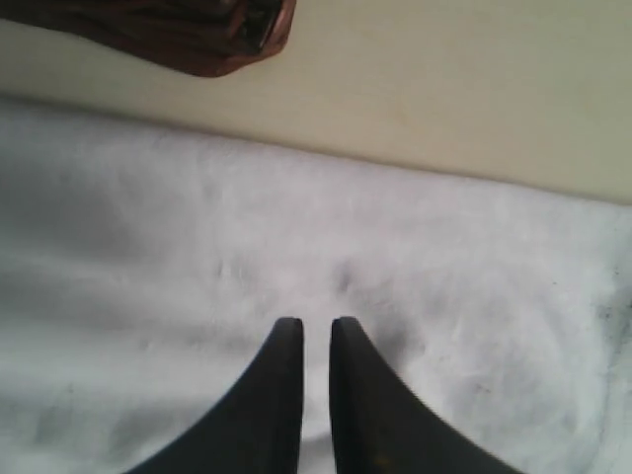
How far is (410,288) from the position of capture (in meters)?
0.18

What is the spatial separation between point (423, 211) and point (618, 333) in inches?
3.37

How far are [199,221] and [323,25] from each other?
8.2cm

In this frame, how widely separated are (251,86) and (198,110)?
2.0 centimetres

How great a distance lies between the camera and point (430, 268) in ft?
0.58

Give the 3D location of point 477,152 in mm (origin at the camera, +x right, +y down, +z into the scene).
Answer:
(59, -24, 178)

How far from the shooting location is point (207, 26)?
142 millimetres

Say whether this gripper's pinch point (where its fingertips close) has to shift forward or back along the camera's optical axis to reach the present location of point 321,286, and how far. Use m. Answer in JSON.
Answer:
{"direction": "forward", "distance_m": 0.055}

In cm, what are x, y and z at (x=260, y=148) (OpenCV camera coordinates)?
(-1.9, -2.5, 17.3)

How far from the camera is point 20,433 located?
17.0cm

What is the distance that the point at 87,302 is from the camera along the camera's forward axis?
171 millimetres

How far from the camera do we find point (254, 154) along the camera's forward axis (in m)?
0.17

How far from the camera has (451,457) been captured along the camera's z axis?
2.51 inches

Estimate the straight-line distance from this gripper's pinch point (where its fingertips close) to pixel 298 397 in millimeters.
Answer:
23

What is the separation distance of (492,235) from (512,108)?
0.154 feet

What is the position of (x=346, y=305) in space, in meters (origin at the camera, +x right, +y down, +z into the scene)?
(0.012, 0.032, 0.176)

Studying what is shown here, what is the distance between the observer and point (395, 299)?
17.7 centimetres

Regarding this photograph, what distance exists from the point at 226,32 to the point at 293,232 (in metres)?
0.07

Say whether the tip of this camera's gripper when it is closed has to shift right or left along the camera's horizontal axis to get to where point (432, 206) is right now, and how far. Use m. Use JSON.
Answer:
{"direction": "right", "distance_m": 0.043}

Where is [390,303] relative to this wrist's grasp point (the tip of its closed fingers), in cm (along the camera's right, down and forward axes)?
(2.8, -0.1, 5.7)

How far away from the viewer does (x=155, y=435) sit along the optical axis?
173 mm

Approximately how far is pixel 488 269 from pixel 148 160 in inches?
5.03
